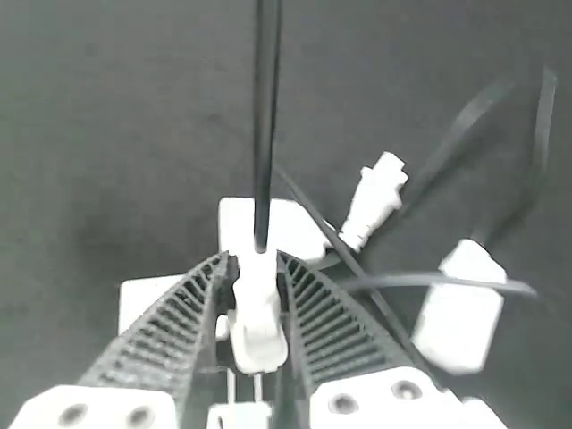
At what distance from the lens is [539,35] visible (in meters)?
0.260

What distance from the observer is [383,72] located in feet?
0.858

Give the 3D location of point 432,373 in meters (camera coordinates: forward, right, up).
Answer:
(0.190, 0.070, -0.077)

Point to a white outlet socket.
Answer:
[268, 229]

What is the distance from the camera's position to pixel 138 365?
0.082 meters

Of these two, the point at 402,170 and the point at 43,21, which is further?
the point at 43,21

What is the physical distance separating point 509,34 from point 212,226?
226 mm

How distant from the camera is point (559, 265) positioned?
203 millimetres

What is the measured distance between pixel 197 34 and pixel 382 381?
0.279m

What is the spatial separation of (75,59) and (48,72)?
0.021 metres

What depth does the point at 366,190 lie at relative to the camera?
212 mm

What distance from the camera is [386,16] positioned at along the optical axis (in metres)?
0.280

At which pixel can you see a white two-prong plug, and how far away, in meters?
[257,315], 0.117 meters

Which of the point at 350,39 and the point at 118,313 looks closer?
the point at 118,313

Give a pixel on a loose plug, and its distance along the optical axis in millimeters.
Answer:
(376, 194), 209 millimeters

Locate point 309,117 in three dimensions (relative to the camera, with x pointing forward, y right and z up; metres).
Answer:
(0.255, 0.018, 0.057)

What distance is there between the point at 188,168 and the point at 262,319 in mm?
153

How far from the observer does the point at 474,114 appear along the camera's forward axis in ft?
0.796

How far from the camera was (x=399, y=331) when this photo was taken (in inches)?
7.67

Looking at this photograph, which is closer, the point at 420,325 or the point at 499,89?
the point at 420,325
